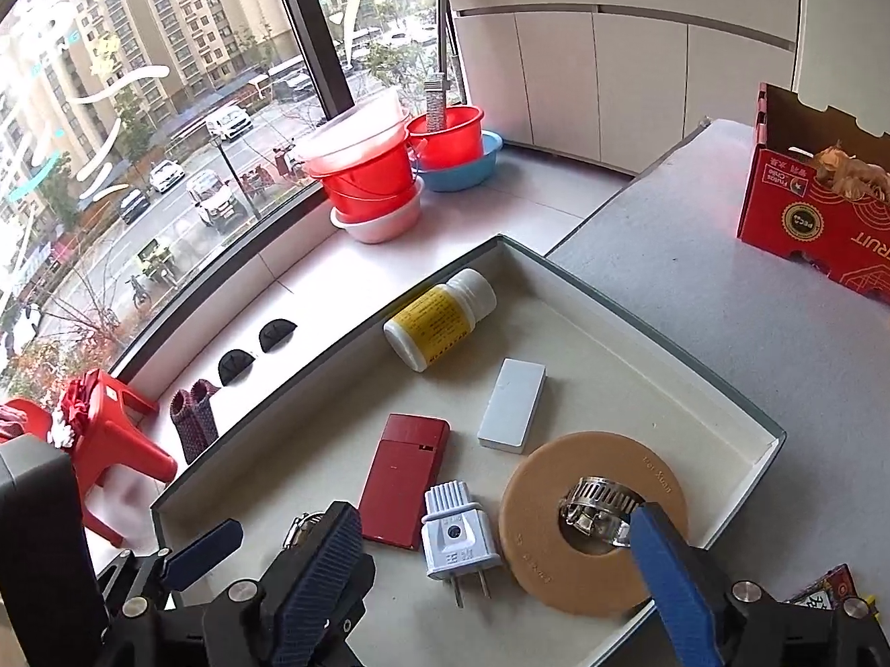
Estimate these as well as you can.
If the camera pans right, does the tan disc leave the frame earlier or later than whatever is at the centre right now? later
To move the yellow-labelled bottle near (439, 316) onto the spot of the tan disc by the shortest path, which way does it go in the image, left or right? right
